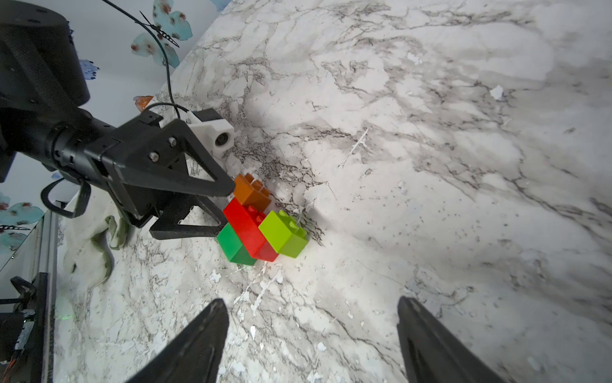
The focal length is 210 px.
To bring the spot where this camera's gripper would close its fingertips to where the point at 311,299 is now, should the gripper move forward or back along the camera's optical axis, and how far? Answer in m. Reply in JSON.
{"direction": "forward", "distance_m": 0.084}

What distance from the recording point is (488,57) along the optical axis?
0.615 ft

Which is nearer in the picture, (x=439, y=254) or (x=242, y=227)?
(x=439, y=254)

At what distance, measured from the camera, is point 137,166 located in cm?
14.7

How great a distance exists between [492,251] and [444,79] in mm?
145

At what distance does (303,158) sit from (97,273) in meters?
0.35

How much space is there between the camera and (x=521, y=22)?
0.608ft

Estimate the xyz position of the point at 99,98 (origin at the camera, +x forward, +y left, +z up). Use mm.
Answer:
(522, 509, 208)

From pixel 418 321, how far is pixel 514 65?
0.693 feet

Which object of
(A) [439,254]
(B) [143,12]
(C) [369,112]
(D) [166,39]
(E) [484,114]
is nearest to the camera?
(A) [439,254]

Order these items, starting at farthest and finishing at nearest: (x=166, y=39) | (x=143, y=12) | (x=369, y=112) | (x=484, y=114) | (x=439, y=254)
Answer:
(x=166, y=39), (x=143, y=12), (x=369, y=112), (x=484, y=114), (x=439, y=254)

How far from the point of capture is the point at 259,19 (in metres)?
0.41

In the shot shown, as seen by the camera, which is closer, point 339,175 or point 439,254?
point 439,254

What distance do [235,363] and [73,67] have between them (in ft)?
0.84

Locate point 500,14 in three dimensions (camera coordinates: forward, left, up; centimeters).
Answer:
(19.7, -17.8, 15.1)

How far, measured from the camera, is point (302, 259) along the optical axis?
19.5cm

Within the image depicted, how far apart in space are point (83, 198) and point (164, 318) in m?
0.14

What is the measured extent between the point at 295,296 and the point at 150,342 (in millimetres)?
189

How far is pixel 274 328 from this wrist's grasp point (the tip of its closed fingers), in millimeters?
110

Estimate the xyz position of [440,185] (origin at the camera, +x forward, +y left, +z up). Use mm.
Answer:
(167, -104, 4)

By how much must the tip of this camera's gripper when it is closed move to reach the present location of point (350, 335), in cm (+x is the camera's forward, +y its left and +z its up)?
(6.2, -3.1, -4.9)

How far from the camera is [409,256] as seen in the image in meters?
0.16

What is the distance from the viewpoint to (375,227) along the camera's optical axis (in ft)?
0.58

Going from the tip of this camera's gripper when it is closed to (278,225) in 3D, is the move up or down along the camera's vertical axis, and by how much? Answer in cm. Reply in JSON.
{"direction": "up", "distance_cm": 2.4}

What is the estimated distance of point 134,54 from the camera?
519 millimetres

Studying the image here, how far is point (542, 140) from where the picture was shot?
5.84 inches

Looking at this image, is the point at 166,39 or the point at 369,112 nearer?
the point at 369,112
